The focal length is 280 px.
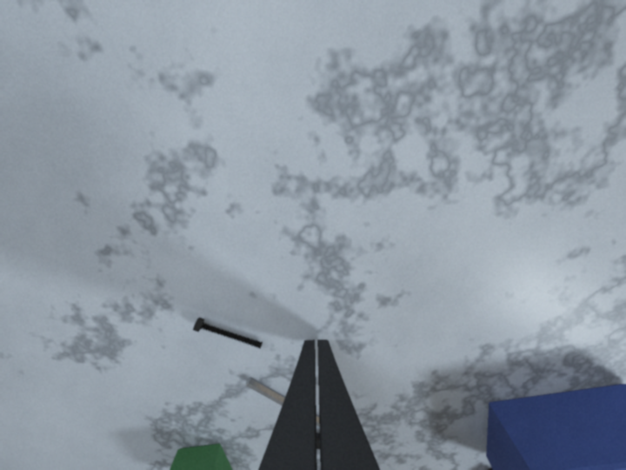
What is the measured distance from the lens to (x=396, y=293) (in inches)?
4.19

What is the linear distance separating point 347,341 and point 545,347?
0.083 meters

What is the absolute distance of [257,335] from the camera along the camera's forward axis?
11.4 cm

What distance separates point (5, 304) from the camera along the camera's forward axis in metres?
0.108

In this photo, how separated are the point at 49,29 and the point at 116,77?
1.9cm

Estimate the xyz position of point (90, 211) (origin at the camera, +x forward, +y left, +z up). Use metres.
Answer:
(0.094, 0.075, 0.008)

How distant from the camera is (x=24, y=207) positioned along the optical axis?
0.093 m

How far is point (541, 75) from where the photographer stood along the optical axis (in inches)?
3.09

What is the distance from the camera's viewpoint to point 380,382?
12.4cm

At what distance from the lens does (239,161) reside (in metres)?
0.087

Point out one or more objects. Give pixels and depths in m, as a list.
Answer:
- block [559,431]: 0.112 m
- bolt [225,333]: 0.109 m

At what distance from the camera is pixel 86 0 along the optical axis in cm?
7.2

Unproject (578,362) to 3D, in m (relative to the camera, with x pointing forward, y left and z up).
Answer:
(0.120, -0.115, -0.055)

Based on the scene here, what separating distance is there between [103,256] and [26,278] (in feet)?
0.107
